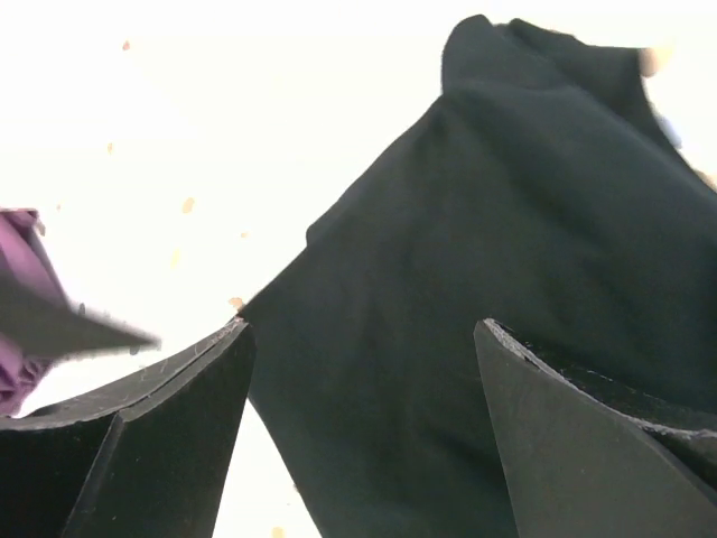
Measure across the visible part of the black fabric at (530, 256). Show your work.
True size ≈ 23.3 cm
Edges: (254, 407), (692, 168)
Apparent size = √((692 − 254)² + (407 − 168)²) = 499 px
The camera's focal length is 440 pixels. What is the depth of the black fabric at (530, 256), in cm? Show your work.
Depth = focal length × true size / apparent size = 440 × 23.3 / 499 = 20.5 cm
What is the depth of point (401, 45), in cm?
23.7
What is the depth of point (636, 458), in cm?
6.0
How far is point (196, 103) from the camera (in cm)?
33.1
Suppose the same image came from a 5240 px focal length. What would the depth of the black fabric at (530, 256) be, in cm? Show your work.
Depth = focal length × true size / apparent size = 5240 × 23.3 / 499 = 244.7 cm
